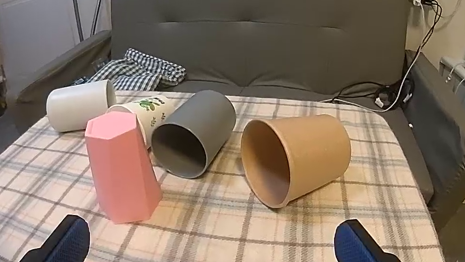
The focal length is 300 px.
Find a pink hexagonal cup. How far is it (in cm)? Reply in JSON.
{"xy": [123, 169], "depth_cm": 25.0}
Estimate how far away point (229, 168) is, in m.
0.35
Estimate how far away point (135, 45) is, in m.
1.15
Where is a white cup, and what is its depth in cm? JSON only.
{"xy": [77, 103], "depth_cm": 40.2}
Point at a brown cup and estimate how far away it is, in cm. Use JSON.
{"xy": [293, 158], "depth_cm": 24.4}
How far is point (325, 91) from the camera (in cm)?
98.9
